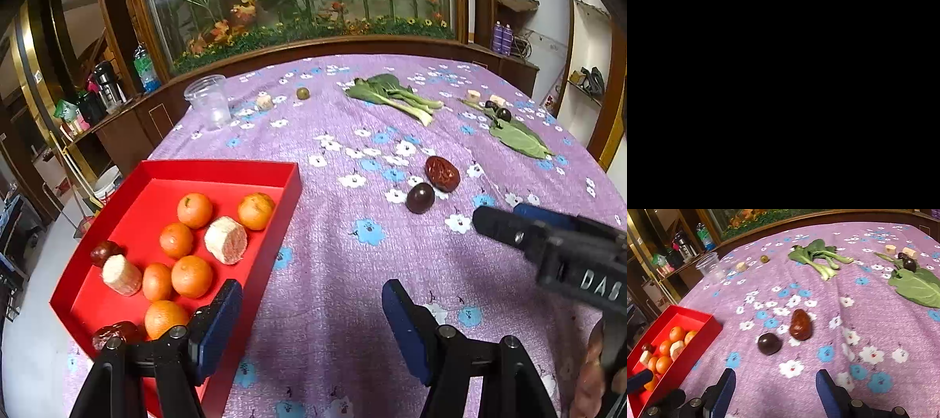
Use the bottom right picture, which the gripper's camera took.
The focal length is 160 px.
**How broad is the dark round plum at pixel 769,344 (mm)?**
My estimate is 28 mm.

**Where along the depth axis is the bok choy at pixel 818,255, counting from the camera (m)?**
0.327 m.

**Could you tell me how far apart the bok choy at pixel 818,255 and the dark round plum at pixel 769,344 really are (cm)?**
~26.1 cm

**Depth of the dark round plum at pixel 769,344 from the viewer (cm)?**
It's 18.1 cm away.

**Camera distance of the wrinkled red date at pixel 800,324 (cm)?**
Around 18.1 cm.

